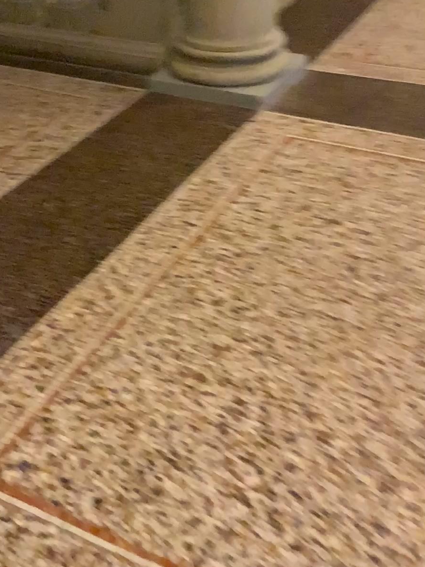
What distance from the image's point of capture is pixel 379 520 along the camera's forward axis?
4.92 feet

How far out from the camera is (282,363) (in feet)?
6.10

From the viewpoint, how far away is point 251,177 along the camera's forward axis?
8.56ft

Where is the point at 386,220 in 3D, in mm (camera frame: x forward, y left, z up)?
(2377, -537, 196)

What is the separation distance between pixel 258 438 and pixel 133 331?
465 mm

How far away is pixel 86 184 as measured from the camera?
8.49 ft

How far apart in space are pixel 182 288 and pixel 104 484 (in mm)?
678

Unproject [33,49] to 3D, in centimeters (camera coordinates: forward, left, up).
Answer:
(364, 88, 116)

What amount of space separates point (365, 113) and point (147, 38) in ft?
3.39

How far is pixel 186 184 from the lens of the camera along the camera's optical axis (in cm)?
257

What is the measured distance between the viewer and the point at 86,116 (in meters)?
3.07

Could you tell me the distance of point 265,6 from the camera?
295cm

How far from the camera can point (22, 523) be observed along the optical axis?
1.48 metres

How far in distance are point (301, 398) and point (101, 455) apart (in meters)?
0.47

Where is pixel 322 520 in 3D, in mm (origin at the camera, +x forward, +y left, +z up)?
(1494, -206, -445)

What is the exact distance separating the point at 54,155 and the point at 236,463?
1.58 metres

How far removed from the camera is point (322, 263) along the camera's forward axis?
2193mm
